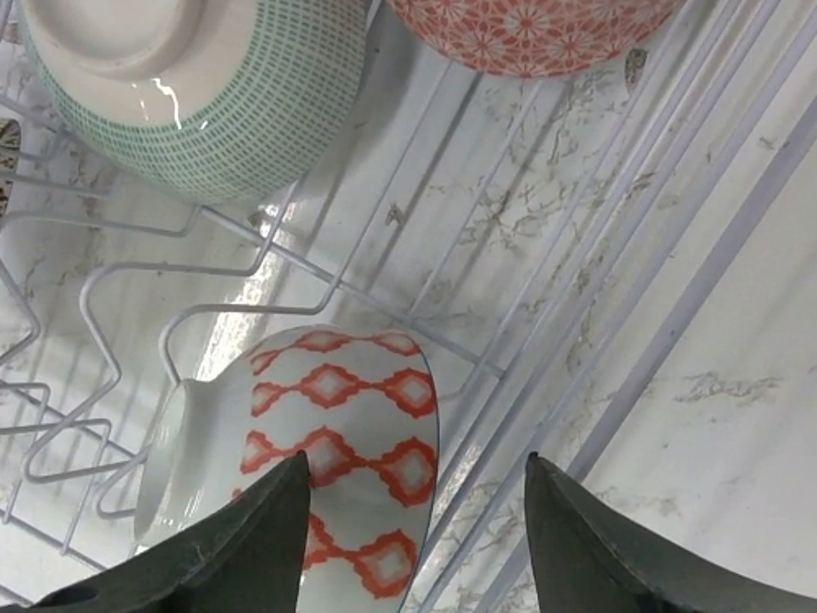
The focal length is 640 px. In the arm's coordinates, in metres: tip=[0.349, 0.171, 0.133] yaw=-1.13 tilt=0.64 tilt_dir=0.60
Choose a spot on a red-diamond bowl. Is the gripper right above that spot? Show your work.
Red-diamond bowl: pixel (353, 434)
Going straight down, the gripper lands at: (423, 449)
Offset right in the image ≈ -0.017 m
Offset up in the image ≈ 0.006 m
Image right, in the arm's axes = (cos(yaw), sin(yaw)) = (cos(-1.13), sin(-1.13)) = (0.427, -0.904)
Image up, in the arm's axes = (-sin(yaw), cos(yaw)) = (0.904, 0.427)
Move = offset right × image right + offset up × image up = -0.017 × (0.427, -0.904) + 0.006 × (0.904, 0.427) = (-0.002, 0.018) m
New position = tip + move = (0.349, 0.171) + (-0.002, 0.018) = (0.347, 0.189) m
Length of the move = √((-0.002)² + 0.018²) = 0.018 m
Lined up (within 0.02 m)? 0.018 < 0.02, so yes
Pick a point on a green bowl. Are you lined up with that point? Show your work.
Green bowl: pixel (216, 89)
Going straight down, the gripper lands at: (423, 449)
Offset right in the image ≈ -0.061 m
Offset up in the image ≈ 0.095 m
Image right, in the arm's axes = (cos(yaw), sin(yaw)) = (cos(-1.13), sin(-1.13)) = (0.427, -0.904)
Image up, in the arm's axes = (-sin(yaw), cos(yaw)) = (0.904, 0.427)
Move = offset right × image right + offset up × image up = -0.061 × (0.427, -0.904) + 0.095 × (0.904, 0.427) = (0.060, 0.096) m
New position = tip + move = (0.349, 0.171) + (0.060, 0.096) = (0.409, 0.267) m
Length of the move = √(0.060² + 0.096²) = 0.113 m
Lined up (within 0.02 m)? 0.113 ≥ 0.02, so no
